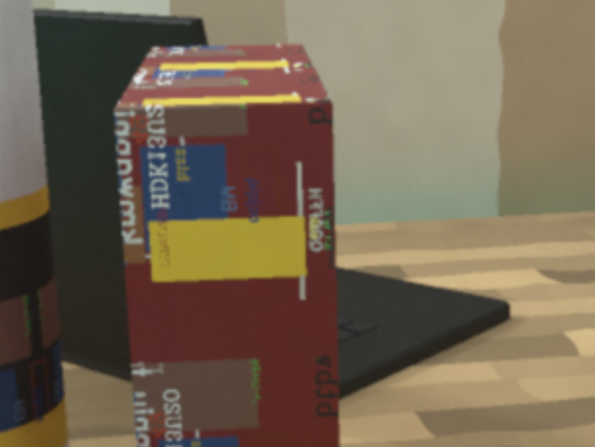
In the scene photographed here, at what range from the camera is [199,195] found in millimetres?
372

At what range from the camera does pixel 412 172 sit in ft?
3.853

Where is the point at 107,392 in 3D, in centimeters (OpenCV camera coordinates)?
(-10.9, 9.7, 73.5)

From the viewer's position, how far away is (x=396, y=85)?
1154mm

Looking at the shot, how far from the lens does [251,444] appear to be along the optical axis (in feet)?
1.283

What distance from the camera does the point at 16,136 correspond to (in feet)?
1.687

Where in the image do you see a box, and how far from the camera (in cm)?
[241,369], 38.5 cm

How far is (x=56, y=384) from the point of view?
0.552 metres

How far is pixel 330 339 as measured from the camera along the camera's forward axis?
384 mm

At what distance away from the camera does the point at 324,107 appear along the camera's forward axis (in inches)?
14.48
